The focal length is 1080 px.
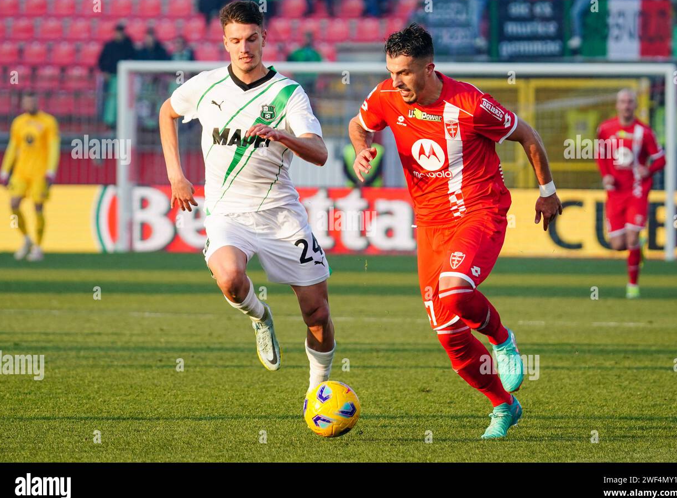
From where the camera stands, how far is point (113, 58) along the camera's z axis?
21044 mm

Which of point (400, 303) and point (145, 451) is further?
point (400, 303)

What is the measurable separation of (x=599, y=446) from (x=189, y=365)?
11.2ft

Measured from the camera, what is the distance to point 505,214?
583cm

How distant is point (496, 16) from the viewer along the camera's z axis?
2097 centimetres

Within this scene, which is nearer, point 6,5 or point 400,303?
point 400,303

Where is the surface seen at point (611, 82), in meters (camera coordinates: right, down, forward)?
(5.04, -3.07, 19.99)

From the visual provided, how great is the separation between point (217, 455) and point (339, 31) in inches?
771

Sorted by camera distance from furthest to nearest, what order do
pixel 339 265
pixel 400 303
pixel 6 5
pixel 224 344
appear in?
pixel 6 5, pixel 339 265, pixel 400 303, pixel 224 344

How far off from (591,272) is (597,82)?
517 centimetres

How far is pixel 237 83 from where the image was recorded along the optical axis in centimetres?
600

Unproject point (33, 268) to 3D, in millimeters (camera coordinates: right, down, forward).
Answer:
(-4419, 281, 15768)

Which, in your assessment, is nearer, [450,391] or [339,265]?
[450,391]

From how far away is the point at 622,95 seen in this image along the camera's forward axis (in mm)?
13129

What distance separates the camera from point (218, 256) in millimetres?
5841

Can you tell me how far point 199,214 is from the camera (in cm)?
1789

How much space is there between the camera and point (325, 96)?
20.1m

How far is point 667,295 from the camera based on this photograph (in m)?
13.0

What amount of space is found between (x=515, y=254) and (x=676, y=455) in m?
14.7

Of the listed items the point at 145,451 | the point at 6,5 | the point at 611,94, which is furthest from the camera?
the point at 6,5

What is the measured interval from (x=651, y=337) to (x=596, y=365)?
174cm

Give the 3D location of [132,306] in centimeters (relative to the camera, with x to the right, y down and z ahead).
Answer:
(-214, 60, 1130)

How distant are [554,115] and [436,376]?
536 inches
